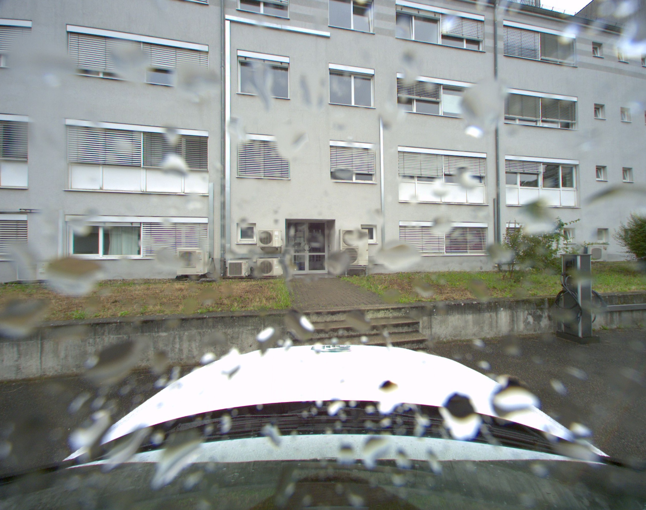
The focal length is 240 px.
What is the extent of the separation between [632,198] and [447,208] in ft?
34.6

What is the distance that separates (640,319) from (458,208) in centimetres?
640

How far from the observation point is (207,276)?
8492 mm

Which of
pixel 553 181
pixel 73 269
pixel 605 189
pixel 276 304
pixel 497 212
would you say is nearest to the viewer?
pixel 276 304

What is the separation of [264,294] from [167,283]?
14.2ft

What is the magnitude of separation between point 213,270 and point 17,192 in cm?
622

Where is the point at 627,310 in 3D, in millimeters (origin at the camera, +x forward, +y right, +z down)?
(4867, 6032, 1128)

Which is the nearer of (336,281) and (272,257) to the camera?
(336,281)

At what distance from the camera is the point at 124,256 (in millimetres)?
8192

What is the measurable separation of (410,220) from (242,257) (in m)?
6.76

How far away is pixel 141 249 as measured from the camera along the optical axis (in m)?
8.22

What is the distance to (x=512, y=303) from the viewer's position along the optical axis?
441 centimetres

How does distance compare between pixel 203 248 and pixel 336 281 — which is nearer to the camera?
pixel 336 281

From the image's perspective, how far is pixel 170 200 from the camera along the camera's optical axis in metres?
8.33

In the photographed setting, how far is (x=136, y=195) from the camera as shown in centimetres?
814

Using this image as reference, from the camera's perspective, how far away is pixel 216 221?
28.2ft

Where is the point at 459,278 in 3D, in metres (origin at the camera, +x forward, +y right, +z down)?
(7.46, 4.09, 0.76)

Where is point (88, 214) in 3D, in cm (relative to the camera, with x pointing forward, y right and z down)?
(787, -779, -127)

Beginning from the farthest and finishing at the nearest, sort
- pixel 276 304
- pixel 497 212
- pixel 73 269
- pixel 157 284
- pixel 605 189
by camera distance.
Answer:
1. pixel 605 189
2. pixel 497 212
3. pixel 73 269
4. pixel 157 284
5. pixel 276 304

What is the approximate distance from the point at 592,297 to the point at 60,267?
13977mm

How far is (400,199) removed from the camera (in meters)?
10.1

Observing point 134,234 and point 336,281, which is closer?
point 336,281

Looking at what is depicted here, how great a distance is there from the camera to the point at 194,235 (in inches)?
338
